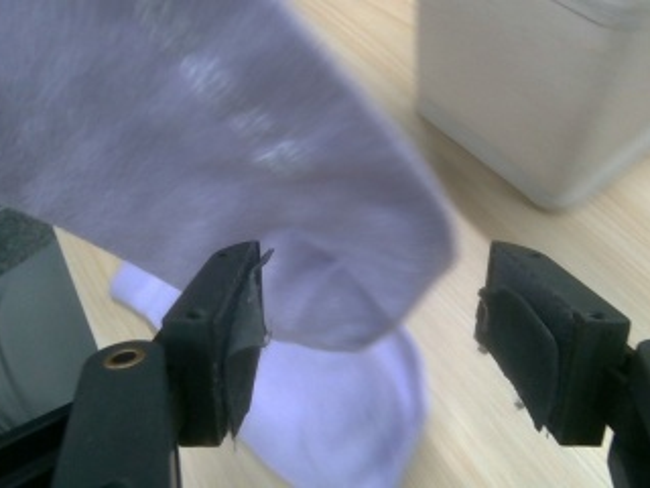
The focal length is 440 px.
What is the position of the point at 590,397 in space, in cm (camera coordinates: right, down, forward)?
(4.3, 2.5, 7.0)

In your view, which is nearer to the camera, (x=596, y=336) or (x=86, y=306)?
(x=596, y=336)

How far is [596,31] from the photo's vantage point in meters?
0.13

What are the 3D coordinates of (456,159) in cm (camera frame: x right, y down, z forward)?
(6.9, -4.4, 22.9)

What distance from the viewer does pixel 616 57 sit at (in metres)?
0.14

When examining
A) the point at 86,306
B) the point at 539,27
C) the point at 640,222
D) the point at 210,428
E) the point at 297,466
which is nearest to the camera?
the point at 210,428

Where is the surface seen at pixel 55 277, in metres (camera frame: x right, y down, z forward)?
(-0.188, 0.023, 0.311)

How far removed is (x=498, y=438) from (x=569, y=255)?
86mm

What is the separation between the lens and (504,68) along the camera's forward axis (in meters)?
0.18

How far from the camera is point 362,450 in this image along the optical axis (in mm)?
171

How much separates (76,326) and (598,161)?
310 millimetres

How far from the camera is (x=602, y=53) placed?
0.14 meters

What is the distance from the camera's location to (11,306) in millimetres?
300

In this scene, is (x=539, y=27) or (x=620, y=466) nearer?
(x=620, y=466)

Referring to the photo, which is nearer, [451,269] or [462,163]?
[451,269]

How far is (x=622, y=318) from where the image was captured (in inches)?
2.66

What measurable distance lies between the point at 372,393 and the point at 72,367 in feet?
0.66

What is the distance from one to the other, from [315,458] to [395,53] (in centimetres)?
23.3

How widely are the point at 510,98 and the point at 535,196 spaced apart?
0.05m

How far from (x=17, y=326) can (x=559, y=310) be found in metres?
0.33

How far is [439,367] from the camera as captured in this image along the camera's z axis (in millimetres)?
182

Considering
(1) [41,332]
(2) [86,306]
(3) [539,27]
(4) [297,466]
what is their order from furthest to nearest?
(1) [41,332] → (2) [86,306] → (4) [297,466] → (3) [539,27]

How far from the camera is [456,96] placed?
0.704 ft
